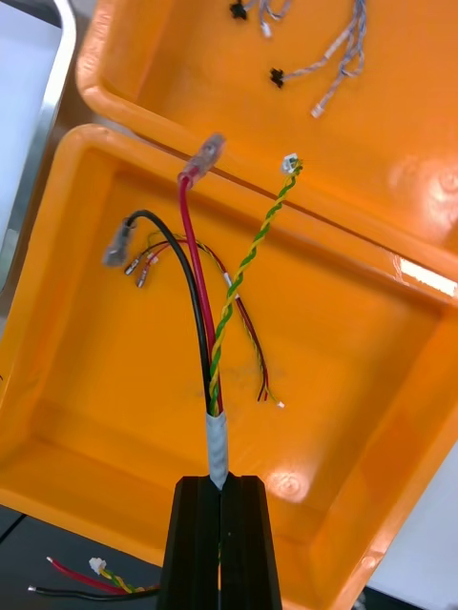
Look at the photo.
Operator: What is the depth value of the spot at pixel (278,95)? [cm]
Robot: 28.8 cm.
Operator: Quick one: the spot at pixel (437,560) nearer the lens than the spot at pixel (384,157)?
Robot: Nope.
Operator: I need the actual distance from the orange bin located at (86,400) to the spot at pixel (384,157), not the on-screen one. [cm]
Robot: 33.1 cm.
